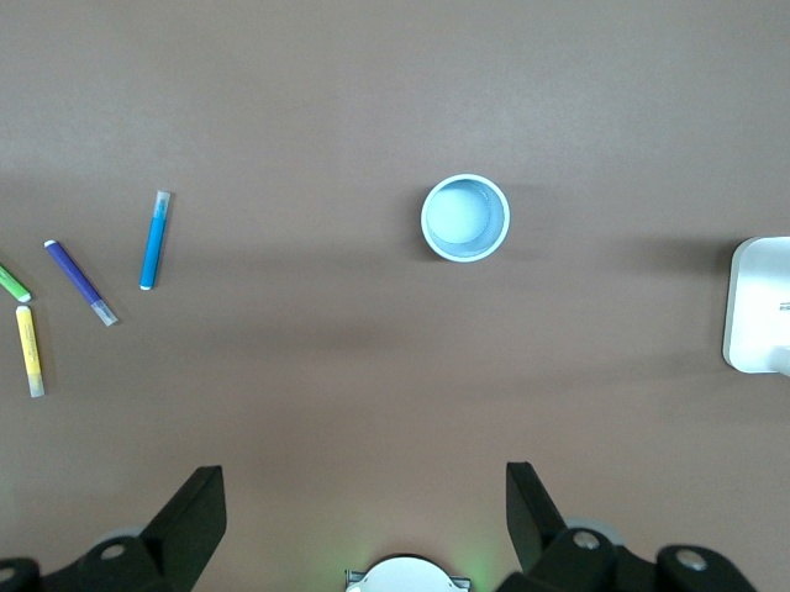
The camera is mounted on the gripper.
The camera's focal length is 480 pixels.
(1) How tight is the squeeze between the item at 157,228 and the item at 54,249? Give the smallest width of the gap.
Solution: 6.1 centimetres.
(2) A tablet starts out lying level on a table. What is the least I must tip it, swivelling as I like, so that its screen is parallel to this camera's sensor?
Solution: 14°.
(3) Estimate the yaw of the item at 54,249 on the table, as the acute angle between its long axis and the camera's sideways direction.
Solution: 58°.
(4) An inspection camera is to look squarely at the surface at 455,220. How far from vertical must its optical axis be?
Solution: 1°.
